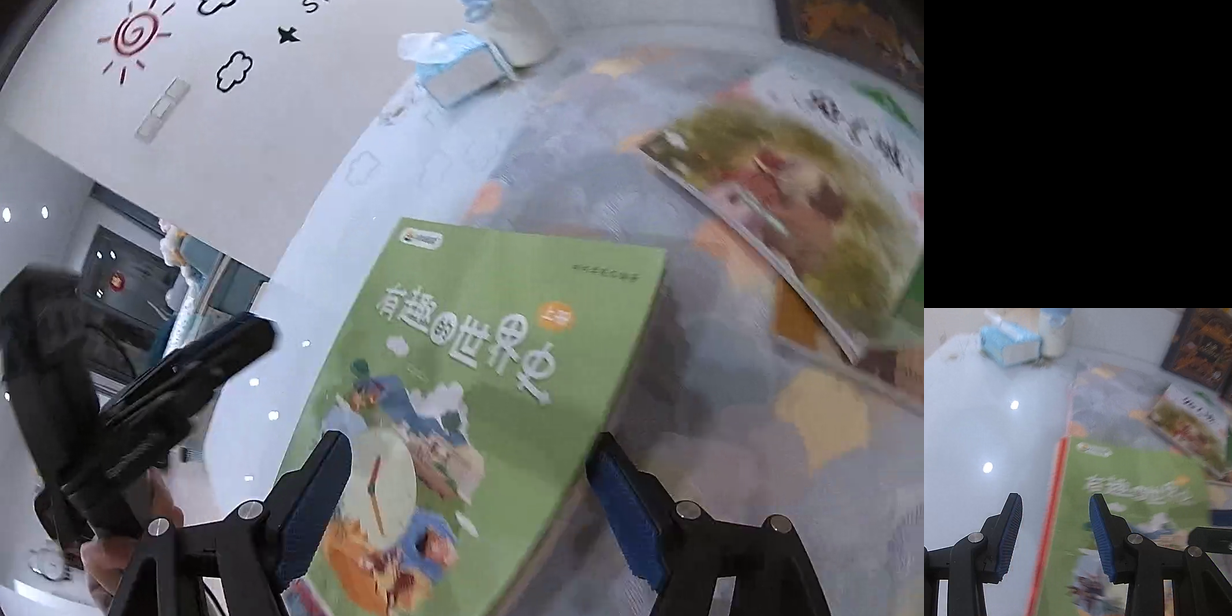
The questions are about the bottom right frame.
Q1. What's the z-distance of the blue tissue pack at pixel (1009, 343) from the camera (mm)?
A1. That's 328 millimeters.

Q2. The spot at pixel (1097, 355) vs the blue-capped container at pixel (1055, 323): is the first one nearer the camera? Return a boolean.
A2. false

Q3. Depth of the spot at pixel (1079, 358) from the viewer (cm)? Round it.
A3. That's 43 centimeters.

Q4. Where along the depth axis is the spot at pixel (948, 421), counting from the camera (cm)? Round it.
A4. The spot at pixel (948, 421) sits about 26 centimeters away.

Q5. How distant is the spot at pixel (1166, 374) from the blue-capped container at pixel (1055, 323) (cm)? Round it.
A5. Around 33 centimeters, point to point.

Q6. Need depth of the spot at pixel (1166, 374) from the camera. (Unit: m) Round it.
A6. Looks like 0.48 meters.

